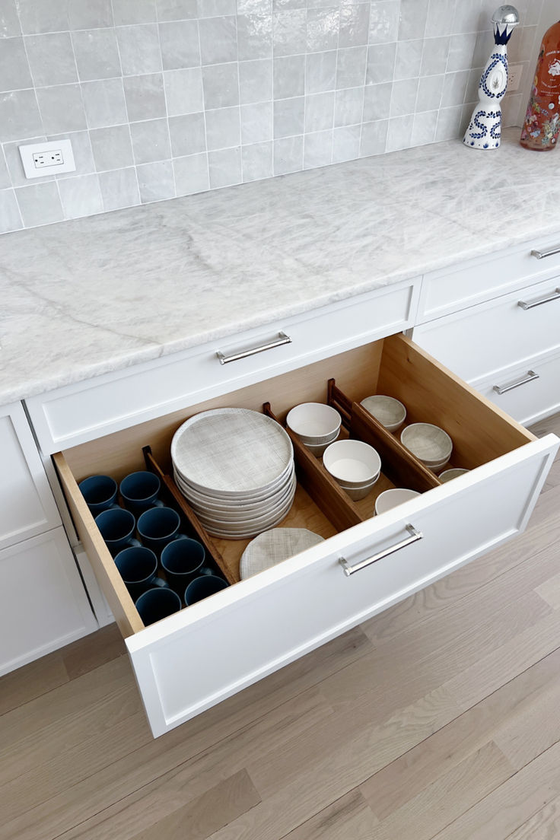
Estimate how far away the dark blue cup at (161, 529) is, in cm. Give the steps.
Edges: (159, 506), (159, 552)
Physical size: about 9.1 cm
Size in pixels = 552 - 506 = 46 px
Focal length: about 620 px
Depth = focal length * physical size / size in pixels = 620 * 9.1 / 46 = 122.7 cm
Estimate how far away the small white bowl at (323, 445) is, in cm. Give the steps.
Edges: (301, 441), (340, 431)
Physical size: about 9.1 cm
Size in pixels = sqrt((340 - 301)^2 + (441 - 431)^2) = 40 px
Depth = focal length * physical size / size in pixels = 620 * 9.1 / 40 = 141.1 cm
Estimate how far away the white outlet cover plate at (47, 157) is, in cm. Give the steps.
Edges: (21, 163), (73, 154)
Physical size: about 11.0 cm
Size in pixels = sqrt((73 - 21)^2 + (163 - 154)^2) = 53 px
Depth = focal length * physical size / size in pixels = 620 * 11.0 / 53 = 128.7 cm
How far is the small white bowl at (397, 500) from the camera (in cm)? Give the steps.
Edges: (374, 514), (419, 493)
Physical size: about 10.2 cm
Size in pixels = sqrt((419 - 374)^2 + (514 - 493)^2) = 50 px
Depth = focal length * physical size / size in pixels = 620 * 10.2 / 50 = 126.5 cm
